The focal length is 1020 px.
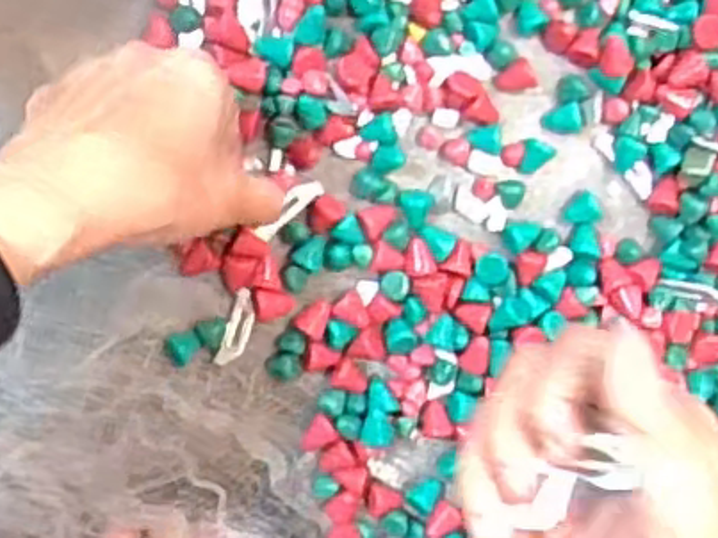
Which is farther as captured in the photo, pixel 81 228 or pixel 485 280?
pixel 485 280

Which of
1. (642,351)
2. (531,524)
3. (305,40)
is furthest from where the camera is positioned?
(305,40)

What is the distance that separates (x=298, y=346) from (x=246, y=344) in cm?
2.3

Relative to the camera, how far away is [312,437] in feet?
1.485

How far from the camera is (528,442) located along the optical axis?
29.7cm

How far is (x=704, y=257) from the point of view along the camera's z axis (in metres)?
0.453

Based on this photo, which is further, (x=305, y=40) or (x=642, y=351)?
(x=305, y=40)

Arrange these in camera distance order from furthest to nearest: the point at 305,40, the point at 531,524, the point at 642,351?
1. the point at 305,40
2. the point at 531,524
3. the point at 642,351

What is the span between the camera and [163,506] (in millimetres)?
421

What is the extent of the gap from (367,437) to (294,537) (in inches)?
2.07

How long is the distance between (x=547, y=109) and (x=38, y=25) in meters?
0.220

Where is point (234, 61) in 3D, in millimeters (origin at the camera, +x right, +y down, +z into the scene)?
(-52, -87, 427)

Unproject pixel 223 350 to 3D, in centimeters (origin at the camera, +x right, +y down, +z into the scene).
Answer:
(-5.9, 3.5, 44.6)

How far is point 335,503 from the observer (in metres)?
0.453

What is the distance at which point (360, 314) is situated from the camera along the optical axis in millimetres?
447

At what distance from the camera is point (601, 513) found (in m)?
0.315

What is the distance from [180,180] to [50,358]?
0.420ft

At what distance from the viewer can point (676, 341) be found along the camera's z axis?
0.454 m

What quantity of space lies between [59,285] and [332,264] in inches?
4.54

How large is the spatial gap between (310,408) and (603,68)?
7.83 inches

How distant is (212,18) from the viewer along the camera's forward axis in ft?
1.398

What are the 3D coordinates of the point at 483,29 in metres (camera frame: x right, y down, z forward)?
(0.054, -0.105, 0.443)
